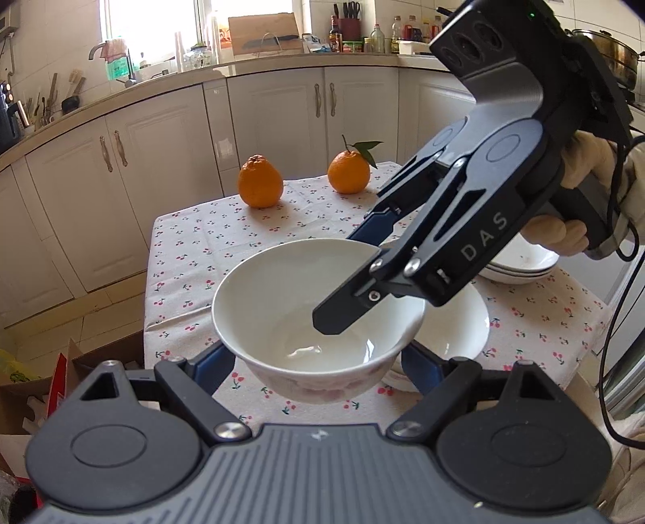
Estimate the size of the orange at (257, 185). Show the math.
Physical size ≈ 7.7 cm
Edge pixels: (243, 200), (275, 168)
Size in the image = √((275 − 243)² + (200 − 168)²) = 45 px
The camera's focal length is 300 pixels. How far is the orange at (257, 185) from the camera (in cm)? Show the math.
Distance = focal length × physical size ÷ size in the image = 300 × 7.7 ÷ 45 = 51.3 cm
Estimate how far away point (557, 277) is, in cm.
33.9
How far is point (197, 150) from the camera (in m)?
0.977
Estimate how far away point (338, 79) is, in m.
1.028
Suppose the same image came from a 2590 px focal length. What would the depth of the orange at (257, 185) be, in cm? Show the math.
Distance = focal length × physical size ÷ size in the image = 2590 × 7.7 ÷ 45 = 443.2 cm
